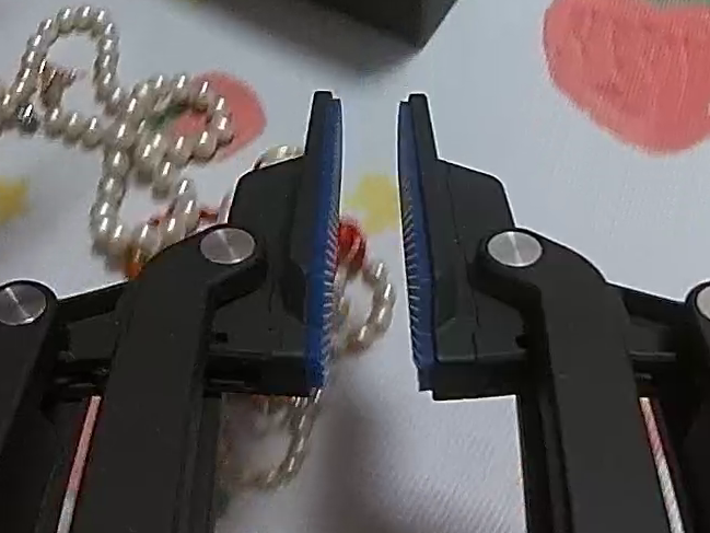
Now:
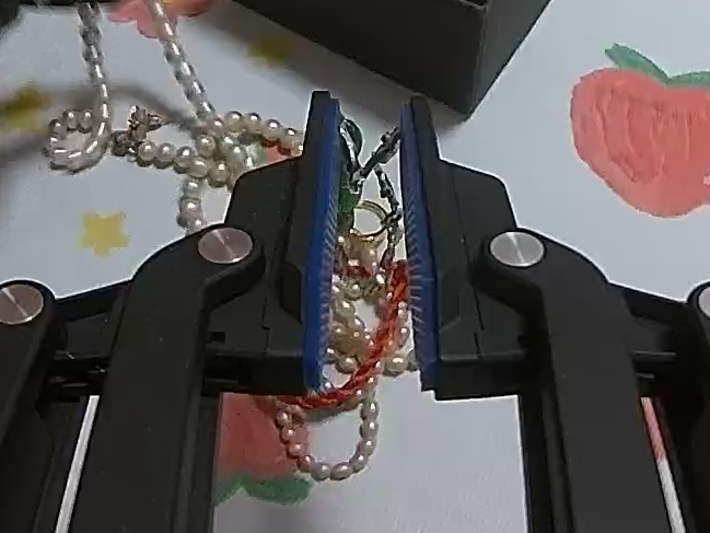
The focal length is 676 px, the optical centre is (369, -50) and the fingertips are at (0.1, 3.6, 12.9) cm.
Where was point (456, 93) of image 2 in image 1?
[405, 20]
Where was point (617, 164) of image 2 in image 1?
[602, 95]
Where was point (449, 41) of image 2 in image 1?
out of view
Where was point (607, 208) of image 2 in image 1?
[594, 149]
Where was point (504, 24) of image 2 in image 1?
out of view
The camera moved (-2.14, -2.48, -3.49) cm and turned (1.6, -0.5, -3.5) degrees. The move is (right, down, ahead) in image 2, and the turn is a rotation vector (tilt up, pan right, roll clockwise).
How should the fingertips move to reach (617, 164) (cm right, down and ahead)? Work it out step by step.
Match in image 1: (602, 95)
Lens distortion: too large to triangulate
Estimated depth ≈ 23.1 cm
Right of the camera ≈ 9.2 cm
Down from the camera ≈ 8.0 cm
From the fingertips = (right, down, depth) - fingertips = (9.2, 8.0, 23.1) - (0.1, 3.6, 12.9) = (9.1, 4.4, 10.2) cm
Between the fingers? no
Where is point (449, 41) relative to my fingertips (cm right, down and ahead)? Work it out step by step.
Match in image 1: out of view, so can't triangulate
Estimated depth ≈ 23.5 cm
Right of the camera = (x - centre x) · depth / focal length = (449 - 369) · 23.5 / 676 = 2.8 cm
Down from the camera = (y - centre y) · depth / focal length = (41 - (-50)) · 23.5 / 676 = 3.2 cm
From the fingertips = (right, down, depth) - fingertips = (2.8, 3.2, 23.5) - (0.1, 3.6, 12.9) = (2.7, -0.4, 10.6) cm
Between the fingers? no
